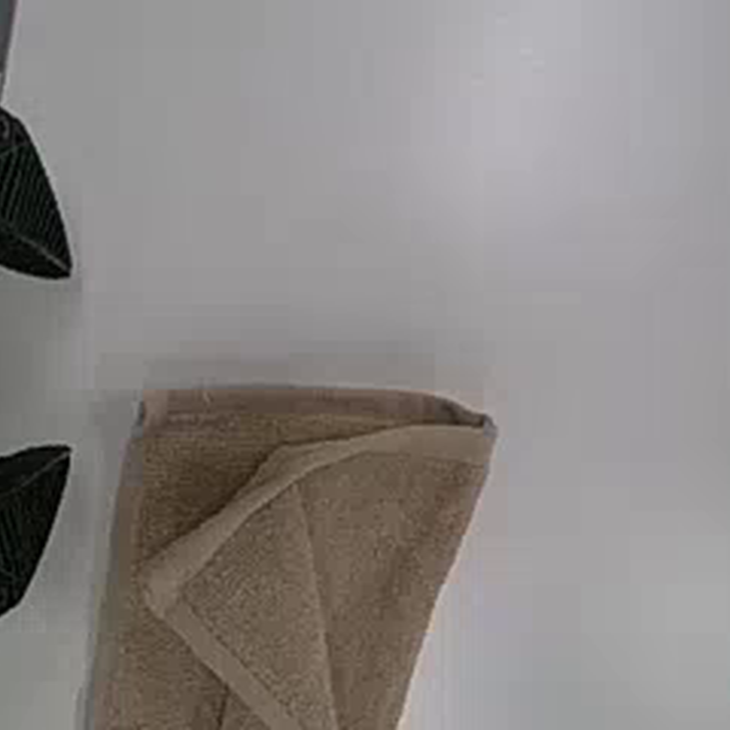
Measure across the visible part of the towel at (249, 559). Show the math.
True span ≈ 13.9 cm
Opposite edges: (114, 559), (451, 559)
Apparent span = 451 - 114 = 337 px
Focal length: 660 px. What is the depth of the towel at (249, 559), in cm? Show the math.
Distance from the camera = focal length × true span / apparent span = 660 × 13.9 / 337 = 27.2 cm
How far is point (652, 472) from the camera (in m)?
0.38
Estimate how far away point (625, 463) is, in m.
0.37
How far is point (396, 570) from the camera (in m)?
0.28
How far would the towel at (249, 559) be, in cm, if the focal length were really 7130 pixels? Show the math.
Distance from the camera = focal length × true span / apparent span = 7130 × 13.9 / 337 = 294.1 cm
